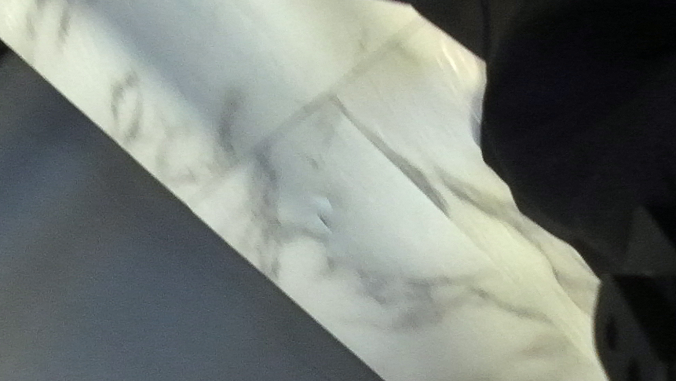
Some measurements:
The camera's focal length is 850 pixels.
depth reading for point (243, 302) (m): 0.523
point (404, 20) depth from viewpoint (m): 0.324
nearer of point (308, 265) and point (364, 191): point (364, 191)
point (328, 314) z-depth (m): 0.504
